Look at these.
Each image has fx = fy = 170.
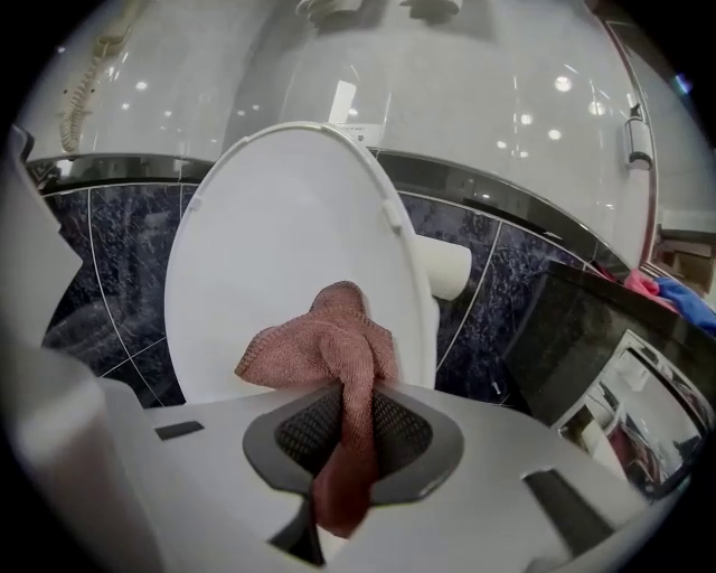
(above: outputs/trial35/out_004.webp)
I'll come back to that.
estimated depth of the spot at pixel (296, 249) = 11.7 cm.
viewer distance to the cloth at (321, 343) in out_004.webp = 10.3 cm.
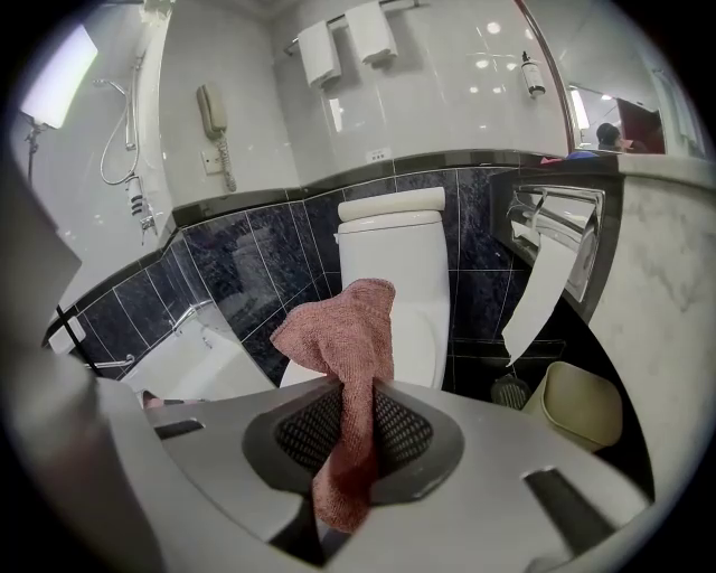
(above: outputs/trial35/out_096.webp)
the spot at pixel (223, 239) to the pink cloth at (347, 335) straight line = 57.0 cm.
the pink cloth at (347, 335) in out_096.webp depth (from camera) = 10.4 cm.
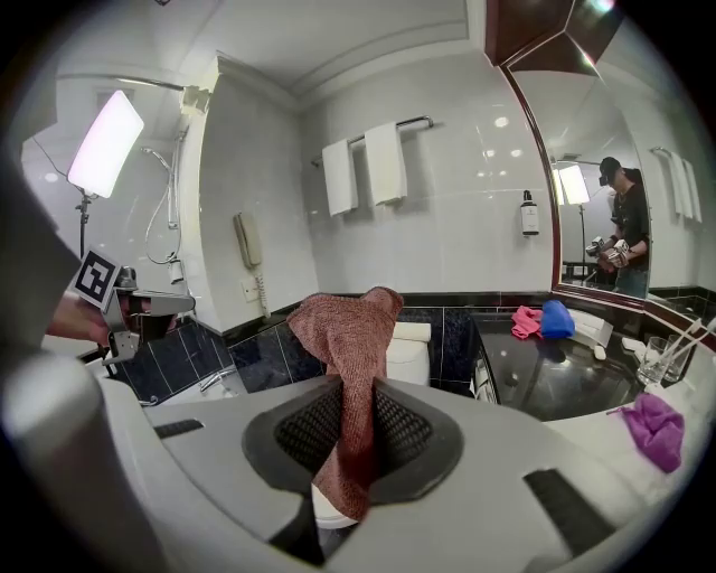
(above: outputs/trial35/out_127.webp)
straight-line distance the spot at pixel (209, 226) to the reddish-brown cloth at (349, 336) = 68.6 cm.
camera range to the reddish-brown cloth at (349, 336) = 10.5 cm.
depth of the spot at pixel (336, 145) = 63.8 cm.
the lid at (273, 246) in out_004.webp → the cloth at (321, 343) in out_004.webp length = 8.4 cm.
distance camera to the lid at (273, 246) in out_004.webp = 12.3 cm.
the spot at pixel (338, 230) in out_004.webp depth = 10.2 cm.
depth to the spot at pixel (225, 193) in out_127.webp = 49.8 cm.
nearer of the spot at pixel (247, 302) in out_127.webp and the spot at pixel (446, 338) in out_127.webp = The spot at pixel (247, 302) in out_127.webp.
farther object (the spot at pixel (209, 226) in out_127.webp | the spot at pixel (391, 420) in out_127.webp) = The spot at pixel (209, 226) in out_127.webp.
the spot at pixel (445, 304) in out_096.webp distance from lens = 54.1 cm.
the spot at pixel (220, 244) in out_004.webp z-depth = 13.2 cm.
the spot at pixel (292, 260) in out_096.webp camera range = 72.6 cm.
